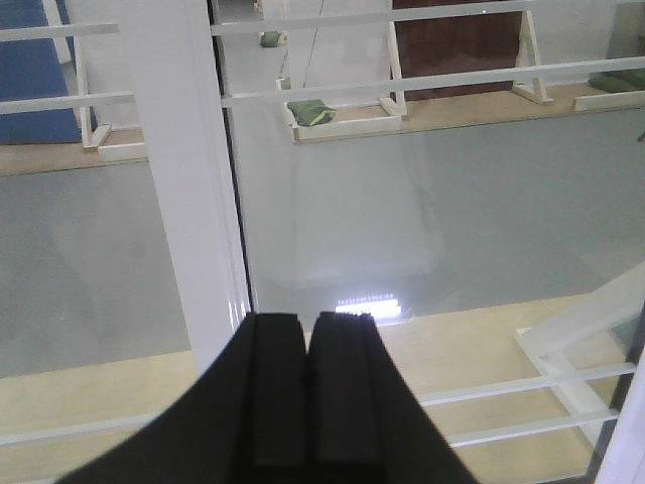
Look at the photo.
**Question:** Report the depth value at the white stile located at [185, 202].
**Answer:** 52.5 centimetres

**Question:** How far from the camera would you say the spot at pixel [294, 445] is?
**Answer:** 7.6 centimetres

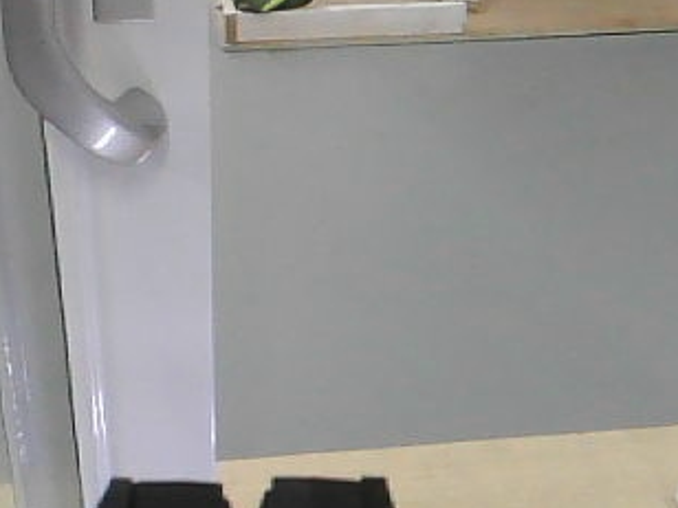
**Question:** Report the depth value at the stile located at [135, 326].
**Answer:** 56.5 centimetres

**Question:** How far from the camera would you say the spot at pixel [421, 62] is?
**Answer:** 271.4 centimetres

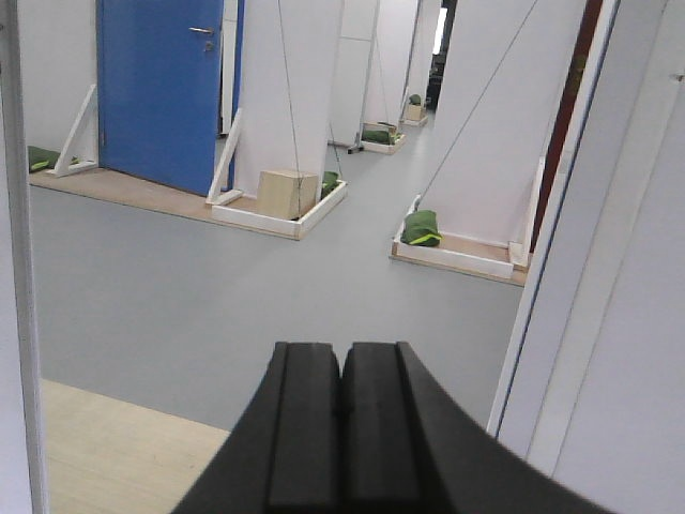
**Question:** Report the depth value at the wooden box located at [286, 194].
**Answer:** 294.9 centimetres

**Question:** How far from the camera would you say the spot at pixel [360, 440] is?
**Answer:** 8.3 centimetres

